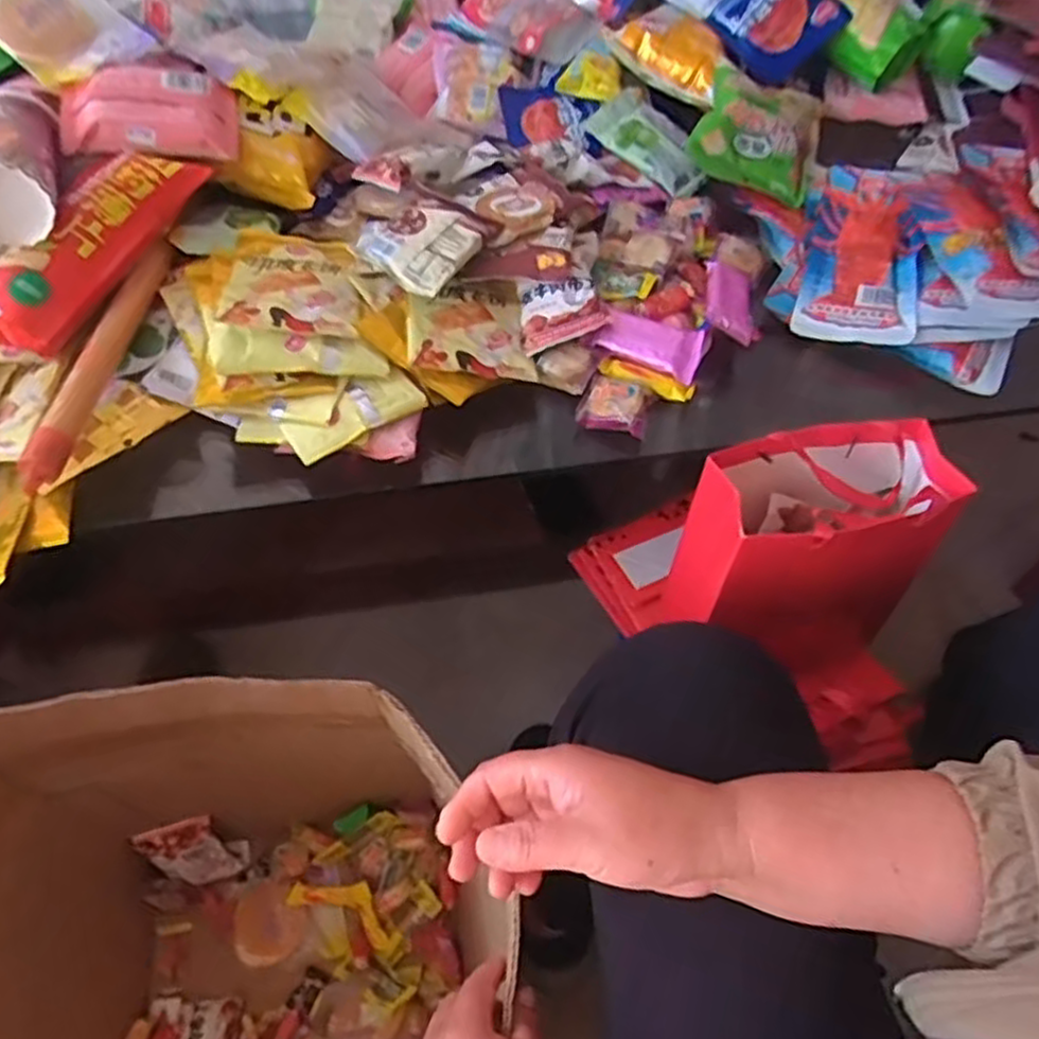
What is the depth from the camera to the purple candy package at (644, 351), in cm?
64.1
